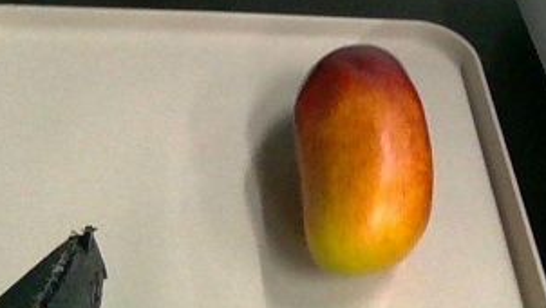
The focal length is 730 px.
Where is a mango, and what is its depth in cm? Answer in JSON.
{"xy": [358, 115], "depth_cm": 30.6}
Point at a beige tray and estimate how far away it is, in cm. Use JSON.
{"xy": [38, 124], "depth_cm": 36.2}
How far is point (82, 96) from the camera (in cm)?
37.8
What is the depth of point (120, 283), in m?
0.302
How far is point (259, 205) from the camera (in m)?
0.335
